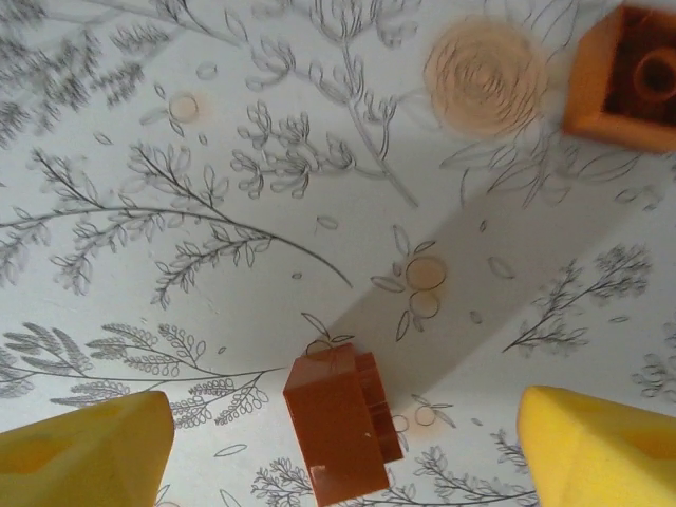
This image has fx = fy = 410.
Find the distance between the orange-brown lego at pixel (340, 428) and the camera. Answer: 10.2 centimetres
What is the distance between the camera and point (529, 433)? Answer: 9.0 centimetres
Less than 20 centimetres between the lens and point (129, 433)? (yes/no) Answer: yes
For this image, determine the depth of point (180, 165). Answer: 13.2 centimetres
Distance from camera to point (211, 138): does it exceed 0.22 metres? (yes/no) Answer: no
